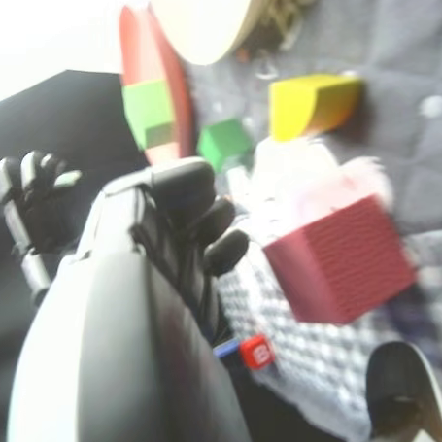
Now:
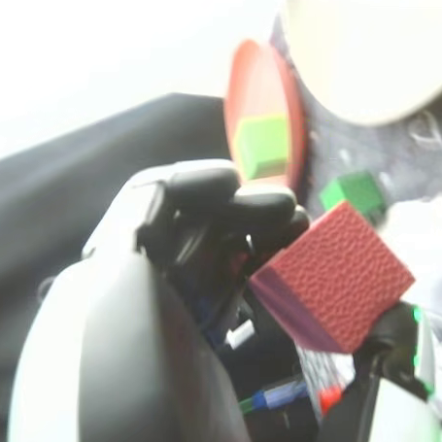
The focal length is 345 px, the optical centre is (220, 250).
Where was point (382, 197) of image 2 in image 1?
[248, 141]
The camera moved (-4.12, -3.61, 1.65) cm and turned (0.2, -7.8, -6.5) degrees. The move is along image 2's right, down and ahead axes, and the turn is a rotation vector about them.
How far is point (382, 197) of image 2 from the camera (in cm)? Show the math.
Match in image 1: (248, 141)
Lens distortion: too large to triangulate
Depth by eye ~ 20.5 cm
